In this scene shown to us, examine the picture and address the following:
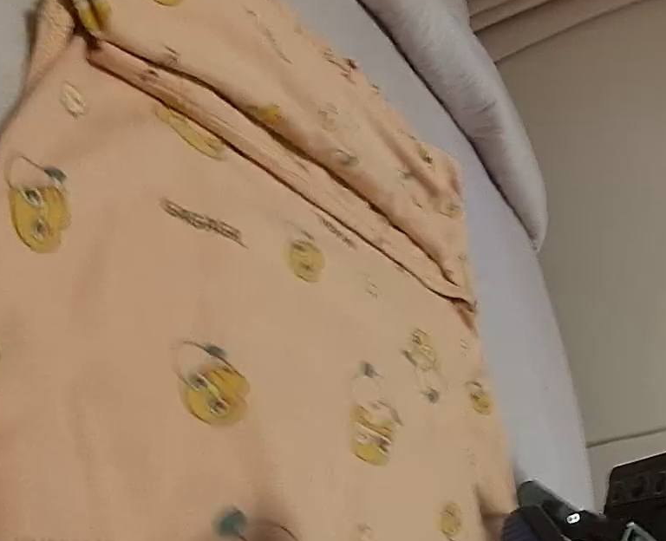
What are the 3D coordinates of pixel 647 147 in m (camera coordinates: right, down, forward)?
(0.920, -0.395, 1.336)

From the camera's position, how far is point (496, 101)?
79.9 centimetres

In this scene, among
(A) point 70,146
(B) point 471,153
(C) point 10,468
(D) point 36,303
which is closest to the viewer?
(C) point 10,468

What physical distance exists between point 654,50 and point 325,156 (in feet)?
5.337

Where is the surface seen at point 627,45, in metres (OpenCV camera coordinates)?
(0.937, -0.755, 1.399)

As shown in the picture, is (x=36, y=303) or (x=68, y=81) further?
(x=68, y=81)

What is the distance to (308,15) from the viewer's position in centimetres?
42.0

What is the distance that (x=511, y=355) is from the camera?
57.9 cm

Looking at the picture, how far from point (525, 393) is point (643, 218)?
103.6cm

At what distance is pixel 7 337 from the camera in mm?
102

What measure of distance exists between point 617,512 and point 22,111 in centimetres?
47.4

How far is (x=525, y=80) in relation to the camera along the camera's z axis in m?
1.571

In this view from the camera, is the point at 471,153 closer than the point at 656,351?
Yes

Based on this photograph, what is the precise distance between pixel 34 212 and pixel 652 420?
1.486 metres

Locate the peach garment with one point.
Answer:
(225, 360)

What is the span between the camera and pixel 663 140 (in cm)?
130.9

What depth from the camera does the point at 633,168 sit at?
135.2 cm

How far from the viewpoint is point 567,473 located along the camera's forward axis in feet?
2.119
